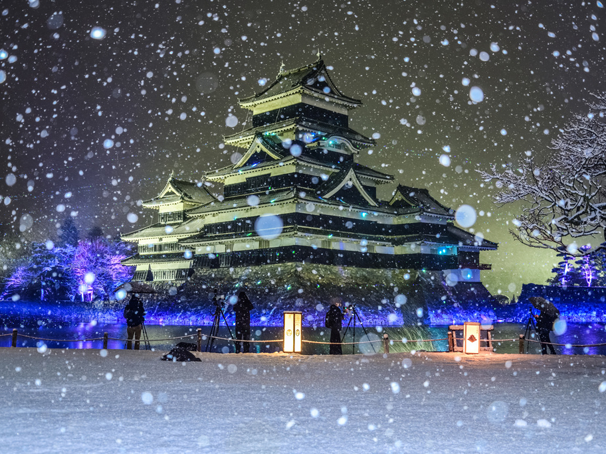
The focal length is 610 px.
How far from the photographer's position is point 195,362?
1480 centimetres

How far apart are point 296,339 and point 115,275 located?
51294mm

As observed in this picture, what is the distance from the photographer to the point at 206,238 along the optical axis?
44.6 m

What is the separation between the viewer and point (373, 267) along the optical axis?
43.6 meters

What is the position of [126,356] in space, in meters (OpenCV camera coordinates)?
(-4.63, 3.41, 15.90)

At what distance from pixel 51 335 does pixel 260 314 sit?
13029 mm

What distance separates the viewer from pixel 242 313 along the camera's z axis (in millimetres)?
18653

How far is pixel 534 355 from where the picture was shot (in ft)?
55.0

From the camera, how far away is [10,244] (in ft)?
219

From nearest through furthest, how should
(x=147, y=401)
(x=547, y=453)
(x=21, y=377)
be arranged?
1. (x=547, y=453)
2. (x=147, y=401)
3. (x=21, y=377)

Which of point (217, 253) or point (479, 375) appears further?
point (217, 253)

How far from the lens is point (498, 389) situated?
1029 centimetres

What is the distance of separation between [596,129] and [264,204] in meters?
25.8

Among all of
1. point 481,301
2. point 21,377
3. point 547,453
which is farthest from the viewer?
point 481,301

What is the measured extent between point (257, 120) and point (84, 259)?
92.2 ft

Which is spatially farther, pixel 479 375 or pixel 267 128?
pixel 267 128

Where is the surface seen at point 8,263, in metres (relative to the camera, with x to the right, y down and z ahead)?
(-31.82, 3.92, 65.40)

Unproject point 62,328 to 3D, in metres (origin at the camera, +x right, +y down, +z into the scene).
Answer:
(-14.65, 6.18, 36.90)

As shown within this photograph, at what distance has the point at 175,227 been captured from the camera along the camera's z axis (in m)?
53.4

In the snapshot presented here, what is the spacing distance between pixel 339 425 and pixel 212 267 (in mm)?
38280

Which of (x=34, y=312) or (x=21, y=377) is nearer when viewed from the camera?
(x=21, y=377)

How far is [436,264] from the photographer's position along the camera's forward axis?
151ft

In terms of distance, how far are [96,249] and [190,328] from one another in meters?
32.7
